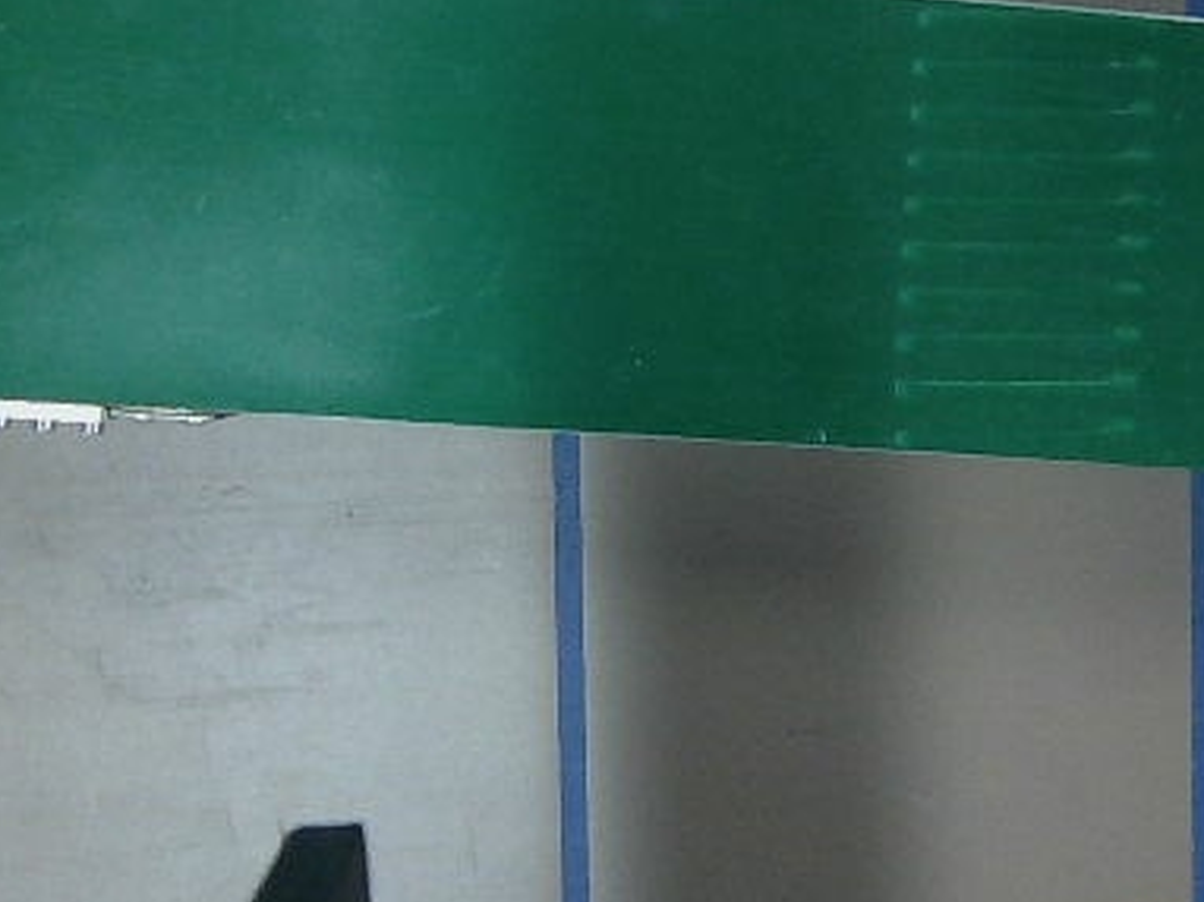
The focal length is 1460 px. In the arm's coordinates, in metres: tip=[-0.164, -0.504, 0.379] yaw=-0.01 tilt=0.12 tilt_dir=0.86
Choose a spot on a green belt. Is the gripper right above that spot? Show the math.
Green belt: at (193, 165)
Going straight down, the gripper lands at: (644, 468)
Gap right in the picture: about -0.143 m
Gap up in the picture: about 0.106 m
Picture right, in the arm's axes = (cos(yaw), sin(yaw)) = (cos(-0.01), sin(-0.01)) = (1.000, -0.010)
Picture up, in the arm's axes = (-sin(yaw), cos(yaw)) = (0.010, 1.000)
Move = gap right * picture right + gap up * picture up = -0.143 * (1.000, -0.010) + 0.106 * (0.010, 1.000) = (-0.142, 0.107) m
New position = tip + move = (-0.164, -0.504) + (-0.142, 0.107) = (-0.306, -0.397) m
Length of the move = sqrt((-0.142)^2 + 0.107^2) = 0.178 m
Lined up (within 0.02 m)? 0.178 >= 0.02, so no
